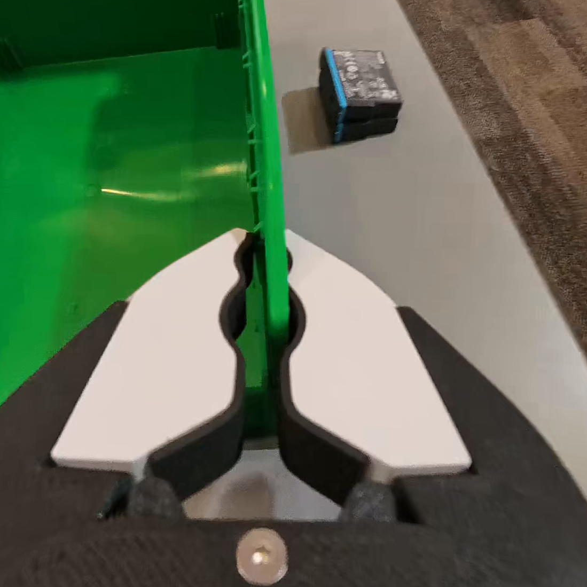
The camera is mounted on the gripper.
(1) Assess if the table seen at (446, 245) is at a larger distance from the camera than the spot at (352, 336). Reply YES or NO.
Solution: YES
(2) depth of the spot at (553, 306)
Measure in mm.
Solution: 209 millimeters
(3) From where this photo was taken, how far away is the spot at (286, 61) in mm?
Solution: 296 millimeters
(4) What distance is the spot at (421, 217) from the camera at in mm?
Solution: 233 millimeters
(5) Which of the spot at (5, 198) and the spot at (559, 174) is at the greater distance from the camera?
Solution: the spot at (559, 174)
(6) Give me the range from the camera to the spot at (173, 468). Measure in mm.
Solution: 68 millimeters
